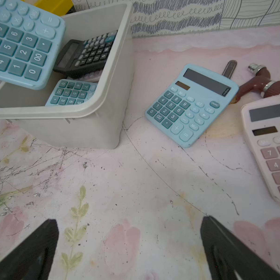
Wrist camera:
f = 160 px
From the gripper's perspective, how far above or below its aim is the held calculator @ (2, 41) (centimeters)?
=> Go 10.0 centimeters up.
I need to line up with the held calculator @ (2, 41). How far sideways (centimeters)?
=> Just about 15.9 centimeters to the left.
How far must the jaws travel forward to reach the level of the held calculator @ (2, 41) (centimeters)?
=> Around 16.2 centimeters to go.
